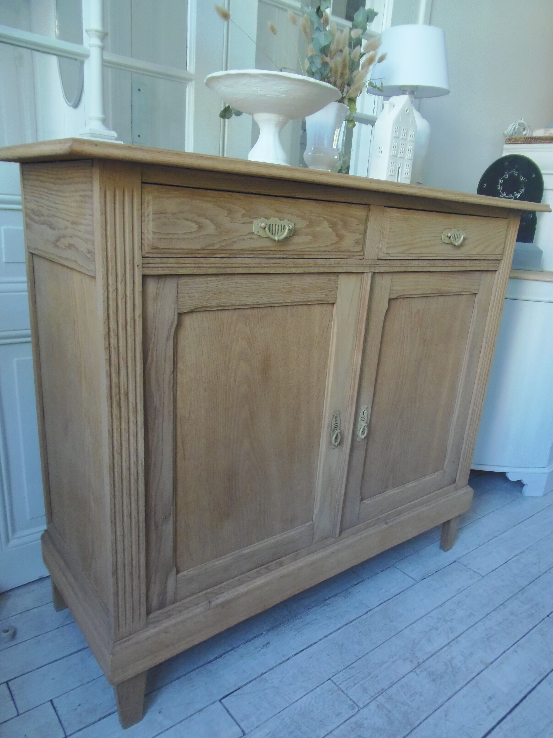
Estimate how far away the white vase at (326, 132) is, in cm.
107.9
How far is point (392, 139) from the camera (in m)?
1.11
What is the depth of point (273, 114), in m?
0.86
